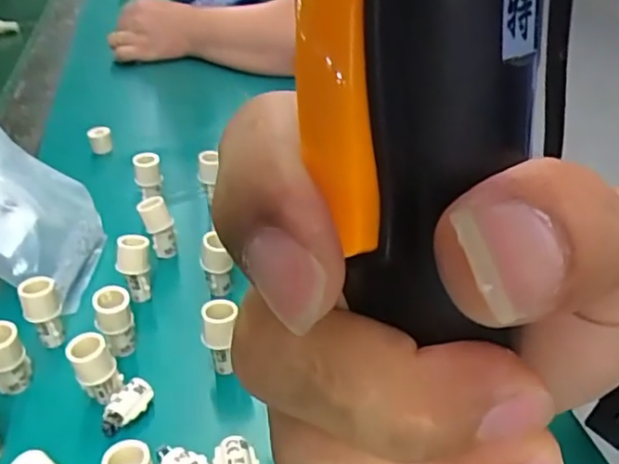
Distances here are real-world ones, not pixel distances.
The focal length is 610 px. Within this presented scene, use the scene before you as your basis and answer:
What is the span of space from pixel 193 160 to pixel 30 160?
0.139 metres

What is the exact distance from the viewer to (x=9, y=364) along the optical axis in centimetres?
32.8

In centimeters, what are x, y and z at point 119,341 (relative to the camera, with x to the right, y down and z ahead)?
(-10.7, 6.1, 35.0)

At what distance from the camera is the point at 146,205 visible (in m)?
0.411

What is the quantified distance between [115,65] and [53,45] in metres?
0.128

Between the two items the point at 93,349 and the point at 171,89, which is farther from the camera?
the point at 171,89

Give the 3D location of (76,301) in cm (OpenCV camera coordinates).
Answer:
(-14.9, 4.4, 40.0)

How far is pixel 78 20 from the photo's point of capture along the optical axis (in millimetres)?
945

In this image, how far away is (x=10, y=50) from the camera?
3.075 ft

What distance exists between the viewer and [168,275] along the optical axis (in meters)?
0.456

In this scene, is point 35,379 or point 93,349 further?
point 35,379

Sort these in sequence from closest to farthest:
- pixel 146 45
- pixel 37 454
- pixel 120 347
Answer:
1. pixel 37 454
2. pixel 120 347
3. pixel 146 45

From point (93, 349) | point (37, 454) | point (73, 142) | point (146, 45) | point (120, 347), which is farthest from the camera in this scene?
point (146, 45)

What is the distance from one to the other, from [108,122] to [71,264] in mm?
260

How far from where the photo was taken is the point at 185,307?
1.518 feet

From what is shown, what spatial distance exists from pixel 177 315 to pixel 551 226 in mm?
409

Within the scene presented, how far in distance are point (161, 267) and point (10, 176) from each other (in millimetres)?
116

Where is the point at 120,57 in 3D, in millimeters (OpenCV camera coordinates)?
(-230, -213, 755)

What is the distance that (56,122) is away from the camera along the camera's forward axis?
62.5 centimetres

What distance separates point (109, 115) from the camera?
2.108ft

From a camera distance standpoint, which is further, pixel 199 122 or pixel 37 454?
pixel 199 122

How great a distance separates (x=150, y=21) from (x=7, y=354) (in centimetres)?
52.7

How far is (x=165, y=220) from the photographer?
1.364 feet
